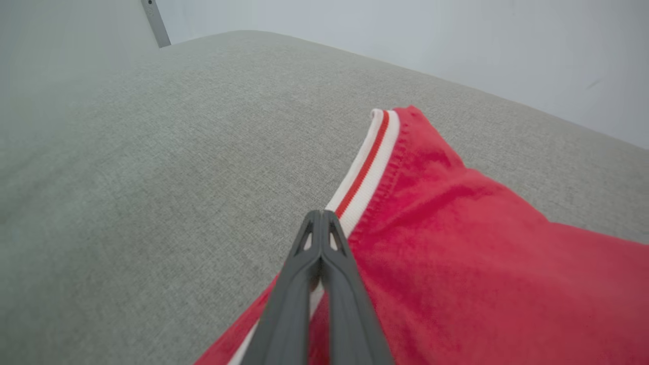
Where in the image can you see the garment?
(456, 243)

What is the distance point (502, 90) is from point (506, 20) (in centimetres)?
10.9

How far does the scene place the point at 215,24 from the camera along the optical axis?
0.88 m

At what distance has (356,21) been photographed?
543 mm

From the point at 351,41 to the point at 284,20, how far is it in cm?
23.2

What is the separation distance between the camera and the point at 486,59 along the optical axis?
1.398ft

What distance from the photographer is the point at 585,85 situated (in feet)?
1.18

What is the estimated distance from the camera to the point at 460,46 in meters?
0.44

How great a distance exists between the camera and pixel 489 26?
39.6cm

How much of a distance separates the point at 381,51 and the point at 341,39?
114 millimetres

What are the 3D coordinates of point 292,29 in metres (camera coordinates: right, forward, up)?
(-0.085, 0.672, 0.470)

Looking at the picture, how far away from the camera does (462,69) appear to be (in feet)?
1.51

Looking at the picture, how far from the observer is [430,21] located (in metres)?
0.45

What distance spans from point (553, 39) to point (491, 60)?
87mm

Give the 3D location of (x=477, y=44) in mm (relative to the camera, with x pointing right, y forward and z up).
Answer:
(266, 422, 273)
